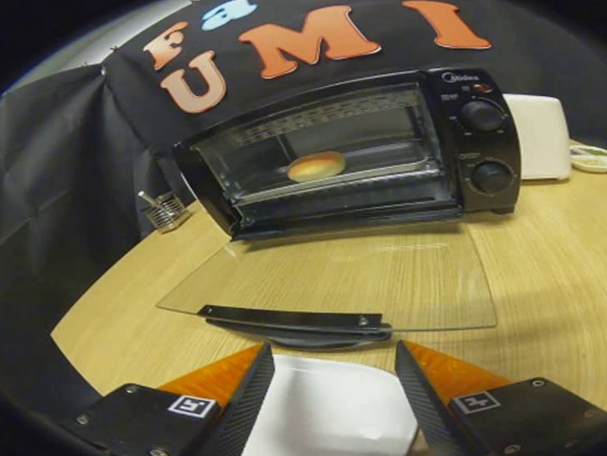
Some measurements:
What is the distance between the camera and the black door handle at (297, 322), in centimeters? 17.5 centimeters
Estimate depth: the spot at pixel (436, 421). Give it in centimeters. 6.2 centimeters
depth from camera for the empty white plate at (326, 427)
Give it in centimeters. 12.2 centimeters
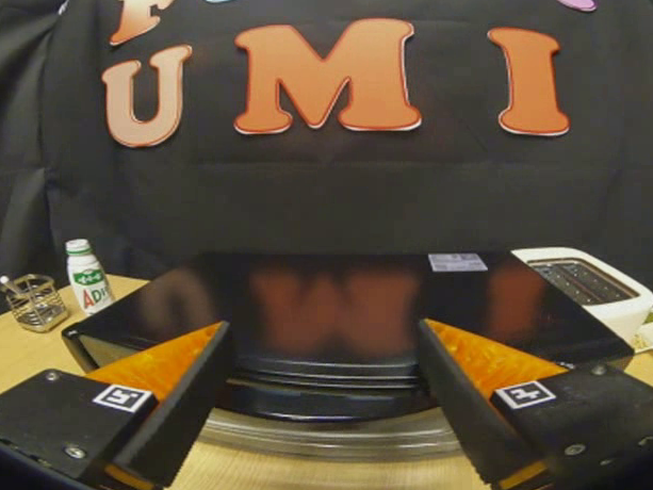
What is the distance between the camera and the black toaster oven at (328, 301), in centimeters? 25.0 centimeters
Estimate depth: the spot at pixel (131, 110). Give it in centimeters. 67.5 centimeters
depth from camera for the green label at (86, 278)
Give it in centimeters. 40.2 centimeters
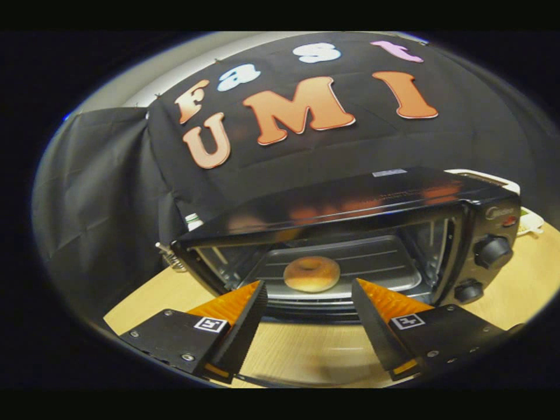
What is the distance between the camera and the light wooden table at (310, 350), in centimeters? 18.4 centimeters
Estimate depth: the spot at pixel (384, 317). Give it in centimeters. 7.4 centimeters
depth from camera for the spot at pixel (291, 341)
Give it in centimeters. 21.0 centimeters
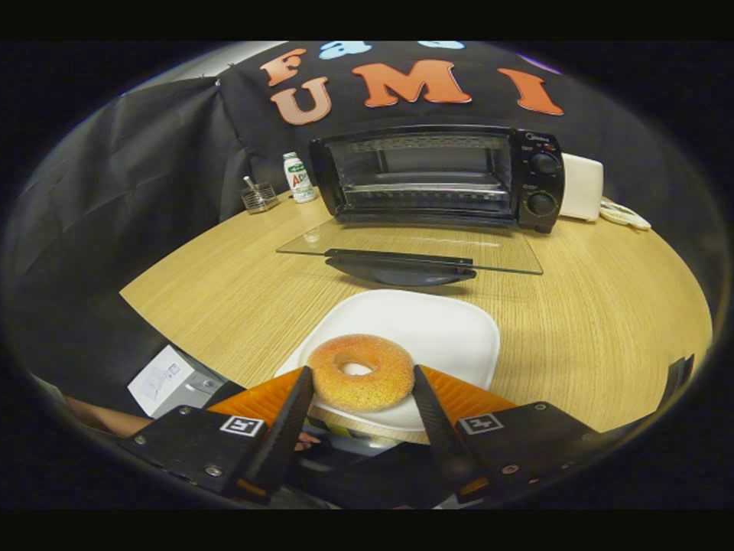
What is the distance between the camera and the spot at pixel (287, 387), in centimeters? 11.7 centimeters
Estimate depth: the white plate at (436, 329). Give it in centimeters. 19.7 centimeters
depth from camera for the small bottle at (300, 177)
Give it in centimeters. 62.1 centimeters
